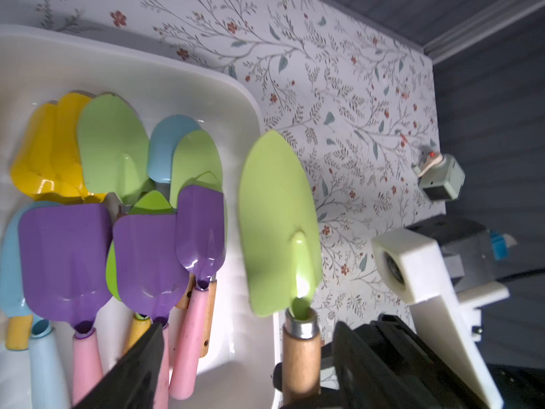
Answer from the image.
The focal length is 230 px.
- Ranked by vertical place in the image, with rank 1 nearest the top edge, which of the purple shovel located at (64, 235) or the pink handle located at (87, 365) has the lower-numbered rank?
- The purple shovel.
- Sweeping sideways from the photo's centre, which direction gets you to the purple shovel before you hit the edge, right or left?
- Left.
